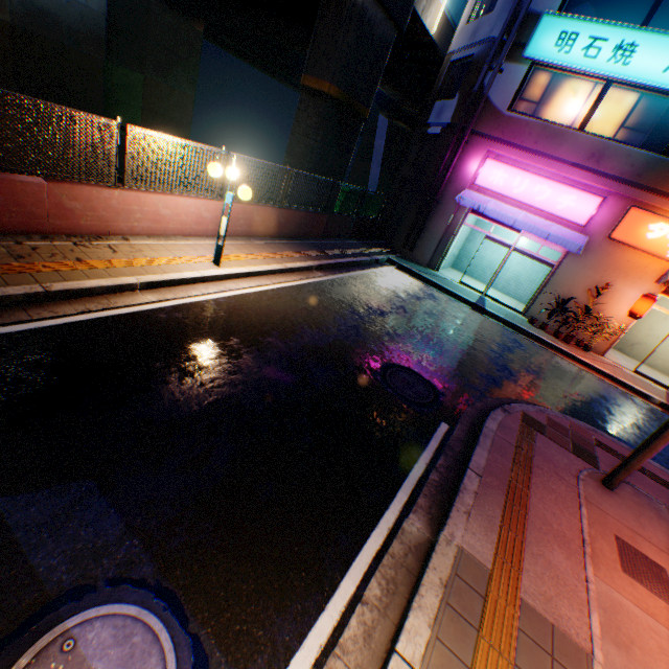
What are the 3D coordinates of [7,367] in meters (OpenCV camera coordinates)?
(-3.85, 0.39, 3.94)

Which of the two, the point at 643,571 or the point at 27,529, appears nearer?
the point at 27,529

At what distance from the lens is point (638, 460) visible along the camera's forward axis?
5.45 meters

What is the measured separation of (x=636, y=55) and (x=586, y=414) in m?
11.8

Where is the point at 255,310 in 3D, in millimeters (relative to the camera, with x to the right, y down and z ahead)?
(-1694, -505, 7180)

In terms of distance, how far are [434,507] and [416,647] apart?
1.72 meters

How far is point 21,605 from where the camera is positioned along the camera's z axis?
2.38 metres

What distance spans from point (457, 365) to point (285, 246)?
6.63 meters

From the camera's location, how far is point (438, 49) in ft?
56.9

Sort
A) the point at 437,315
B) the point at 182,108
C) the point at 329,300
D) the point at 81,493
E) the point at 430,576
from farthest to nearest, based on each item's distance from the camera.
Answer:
the point at 182,108, the point at 437,315, the point at 329,300, the point at 430,576, the point at 81,493

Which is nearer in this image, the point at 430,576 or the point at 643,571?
the point at 430,576

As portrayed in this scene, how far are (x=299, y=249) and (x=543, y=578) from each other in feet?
33.4

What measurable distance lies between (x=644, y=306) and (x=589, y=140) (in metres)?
6.25

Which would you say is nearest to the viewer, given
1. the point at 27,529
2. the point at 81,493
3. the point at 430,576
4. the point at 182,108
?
the point at 27,529

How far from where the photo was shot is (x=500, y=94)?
1308 centimetres

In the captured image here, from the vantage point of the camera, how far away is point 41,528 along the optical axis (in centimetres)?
278

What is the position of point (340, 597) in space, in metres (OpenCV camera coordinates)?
(0.05, 2.46, 3.13)

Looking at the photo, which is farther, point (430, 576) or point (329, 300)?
point (329, 300)

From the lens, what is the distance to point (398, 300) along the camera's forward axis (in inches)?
442

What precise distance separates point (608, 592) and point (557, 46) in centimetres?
1607

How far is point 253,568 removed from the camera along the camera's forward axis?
3.08m

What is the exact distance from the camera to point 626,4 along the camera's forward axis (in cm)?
1123

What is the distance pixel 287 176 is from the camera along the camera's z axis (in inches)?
407
